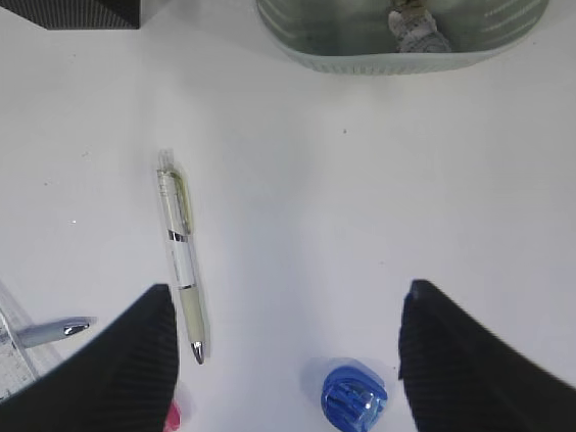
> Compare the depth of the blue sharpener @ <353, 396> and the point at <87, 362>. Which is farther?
blue sharpener @ <353, 396>
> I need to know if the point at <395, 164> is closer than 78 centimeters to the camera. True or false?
true
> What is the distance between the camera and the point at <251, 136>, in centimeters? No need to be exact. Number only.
35
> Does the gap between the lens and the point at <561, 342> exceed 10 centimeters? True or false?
true
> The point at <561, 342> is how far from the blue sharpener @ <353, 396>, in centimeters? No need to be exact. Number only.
14
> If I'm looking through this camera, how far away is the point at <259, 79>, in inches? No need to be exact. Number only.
14
